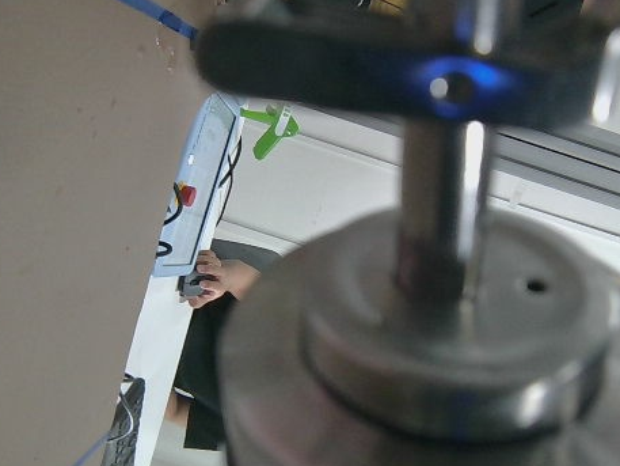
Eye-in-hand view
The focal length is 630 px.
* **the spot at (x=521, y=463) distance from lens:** 0.095 m
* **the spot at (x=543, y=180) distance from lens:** 0.552 m
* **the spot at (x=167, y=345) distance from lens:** 1.212 m
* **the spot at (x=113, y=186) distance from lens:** 0.474 m
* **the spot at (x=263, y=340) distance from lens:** 0.117 m
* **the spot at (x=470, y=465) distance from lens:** 0.096 m
